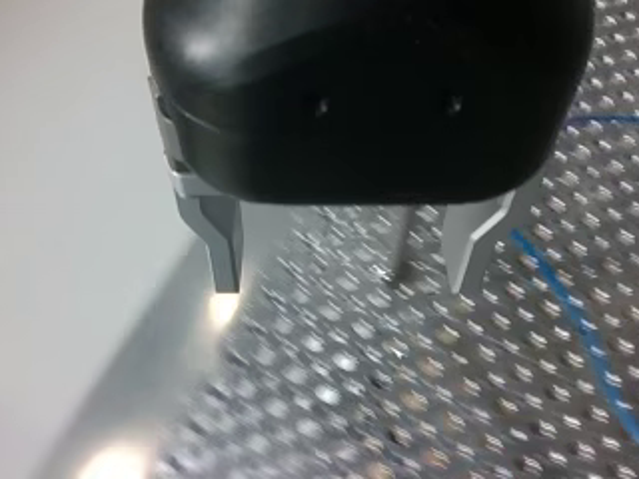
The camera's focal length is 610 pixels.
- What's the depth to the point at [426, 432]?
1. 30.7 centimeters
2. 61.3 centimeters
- 1. 30.7 centimeters
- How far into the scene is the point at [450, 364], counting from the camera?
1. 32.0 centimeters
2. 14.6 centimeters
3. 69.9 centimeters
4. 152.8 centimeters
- 1. 32.0 centimeters
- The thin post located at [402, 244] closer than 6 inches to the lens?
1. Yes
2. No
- 2. No
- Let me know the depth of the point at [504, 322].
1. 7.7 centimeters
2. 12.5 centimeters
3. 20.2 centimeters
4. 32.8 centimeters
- 4. 32.8 centimeters
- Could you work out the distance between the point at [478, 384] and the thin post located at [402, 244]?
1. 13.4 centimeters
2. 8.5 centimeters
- 2. 8.5 centimeters
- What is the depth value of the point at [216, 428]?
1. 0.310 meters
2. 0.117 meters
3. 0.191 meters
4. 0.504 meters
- 1. 0.310 meters
